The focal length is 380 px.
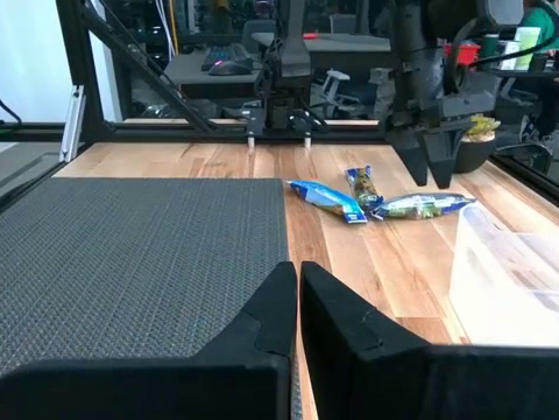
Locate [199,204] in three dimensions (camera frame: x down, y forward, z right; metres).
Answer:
(-0.007, 0.488, -0.104)

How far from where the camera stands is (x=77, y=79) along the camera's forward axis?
2.138ft

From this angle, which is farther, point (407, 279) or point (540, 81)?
point (540, 81)

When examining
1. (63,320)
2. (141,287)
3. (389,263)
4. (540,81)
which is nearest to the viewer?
(63,320)

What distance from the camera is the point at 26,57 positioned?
8.413ft

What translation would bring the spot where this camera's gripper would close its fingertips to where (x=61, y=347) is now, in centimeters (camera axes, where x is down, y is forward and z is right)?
(8.4, 16.3, -16.8)

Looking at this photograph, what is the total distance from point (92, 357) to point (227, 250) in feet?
0.549

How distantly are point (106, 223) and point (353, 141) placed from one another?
1.604ft

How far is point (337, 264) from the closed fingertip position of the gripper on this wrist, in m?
0.281

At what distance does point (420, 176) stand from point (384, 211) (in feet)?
0.266

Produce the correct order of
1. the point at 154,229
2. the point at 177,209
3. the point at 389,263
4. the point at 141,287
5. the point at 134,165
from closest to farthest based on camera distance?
the point at 141,287 → the point at 389,263 → the point at 154,229 → the point at 177,209 → the point at 134,165

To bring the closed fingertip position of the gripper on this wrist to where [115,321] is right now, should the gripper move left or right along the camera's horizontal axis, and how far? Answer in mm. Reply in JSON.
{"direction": "left", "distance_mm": 137}

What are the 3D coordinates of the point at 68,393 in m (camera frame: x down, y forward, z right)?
(0.017, 0.034, -0.020)

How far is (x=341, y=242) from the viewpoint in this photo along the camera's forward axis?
42.0 cm

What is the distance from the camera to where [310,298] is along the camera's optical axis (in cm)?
8.4

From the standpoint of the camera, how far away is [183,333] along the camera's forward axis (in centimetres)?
29.2

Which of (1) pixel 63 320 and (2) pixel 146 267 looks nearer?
(1) pixel 63 320

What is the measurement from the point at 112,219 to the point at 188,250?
4.76 inches

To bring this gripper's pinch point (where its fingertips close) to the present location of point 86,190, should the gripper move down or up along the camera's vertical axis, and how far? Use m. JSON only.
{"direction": "up", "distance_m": 0.046}

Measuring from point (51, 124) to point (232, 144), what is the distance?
37.8 cm

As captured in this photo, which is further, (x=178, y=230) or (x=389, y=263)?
(x=178, y=230)

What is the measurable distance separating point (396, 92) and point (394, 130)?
2.11 inches

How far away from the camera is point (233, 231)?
0.432m

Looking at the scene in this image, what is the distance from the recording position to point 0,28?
7.730 feet

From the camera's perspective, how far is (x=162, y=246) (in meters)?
0.397

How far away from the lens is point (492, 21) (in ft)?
1.170

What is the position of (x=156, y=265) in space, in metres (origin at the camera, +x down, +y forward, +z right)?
(0.055, 0.369, -0.122)
